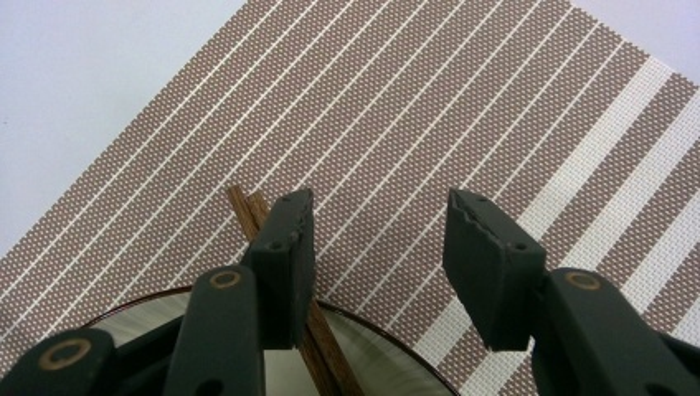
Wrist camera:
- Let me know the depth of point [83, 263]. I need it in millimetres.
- 149mm.
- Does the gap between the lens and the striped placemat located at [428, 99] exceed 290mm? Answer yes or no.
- No.
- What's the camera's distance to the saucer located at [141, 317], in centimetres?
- 11.0cm.
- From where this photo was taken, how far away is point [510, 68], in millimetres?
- 152mm.
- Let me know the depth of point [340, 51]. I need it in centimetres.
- 15.6cm.
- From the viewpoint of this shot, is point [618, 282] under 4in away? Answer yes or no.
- No.
